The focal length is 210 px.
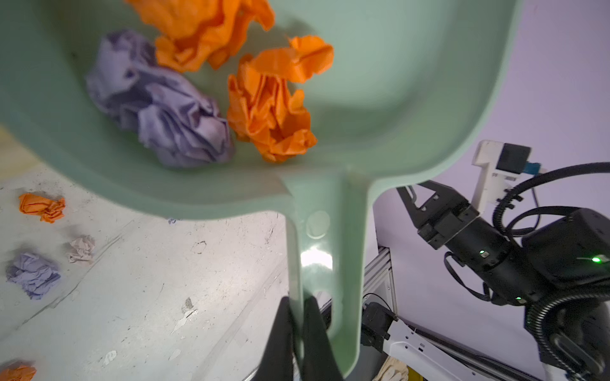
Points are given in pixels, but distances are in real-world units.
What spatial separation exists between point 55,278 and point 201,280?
173 millimetres

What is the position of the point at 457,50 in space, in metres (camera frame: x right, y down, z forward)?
(0.063, -0.051, 0.086)

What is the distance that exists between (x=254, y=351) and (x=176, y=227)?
0.284m

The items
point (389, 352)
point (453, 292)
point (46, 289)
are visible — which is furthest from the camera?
point (453, 292)

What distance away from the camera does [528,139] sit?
47.2 centimetres

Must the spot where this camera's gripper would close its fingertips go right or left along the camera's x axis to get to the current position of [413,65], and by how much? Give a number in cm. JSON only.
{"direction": "right", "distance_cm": 5.0}

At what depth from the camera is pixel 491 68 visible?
7.8 cm

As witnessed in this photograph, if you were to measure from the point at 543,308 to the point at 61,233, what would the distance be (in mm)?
561

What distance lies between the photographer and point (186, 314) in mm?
349

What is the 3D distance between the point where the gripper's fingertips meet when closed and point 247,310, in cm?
38.3

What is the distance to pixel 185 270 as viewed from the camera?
1.145 feet

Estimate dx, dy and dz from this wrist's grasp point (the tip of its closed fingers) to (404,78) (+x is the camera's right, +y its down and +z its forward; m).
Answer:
(0.047, -0.096, 0.001)

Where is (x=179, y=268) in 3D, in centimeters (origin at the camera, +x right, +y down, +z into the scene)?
(-19.1, 12.0, 34.4)

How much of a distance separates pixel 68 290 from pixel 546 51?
2.827 feet

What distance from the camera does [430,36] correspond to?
8.9 cm

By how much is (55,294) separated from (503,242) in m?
0.545

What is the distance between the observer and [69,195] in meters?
0.263

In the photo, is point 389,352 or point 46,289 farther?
point 389,352

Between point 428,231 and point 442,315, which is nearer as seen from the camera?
point 428,231

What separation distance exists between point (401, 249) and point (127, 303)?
0.775 meters

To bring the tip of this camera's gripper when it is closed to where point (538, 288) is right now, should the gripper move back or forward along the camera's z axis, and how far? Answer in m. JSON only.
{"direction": "forward", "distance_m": 0.149}

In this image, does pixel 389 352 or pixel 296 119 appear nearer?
pixel 296 119

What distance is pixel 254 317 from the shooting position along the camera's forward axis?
0.431 meters

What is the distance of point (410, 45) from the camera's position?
9.0 centimetres

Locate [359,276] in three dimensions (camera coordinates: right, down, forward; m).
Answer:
(0.022, 0.030, 0.078)

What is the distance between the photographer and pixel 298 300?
0.250 feet

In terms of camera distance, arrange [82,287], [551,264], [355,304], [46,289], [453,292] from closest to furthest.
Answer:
[355,304]
[551,264]
[46,289]
[82,287]
[453,292]
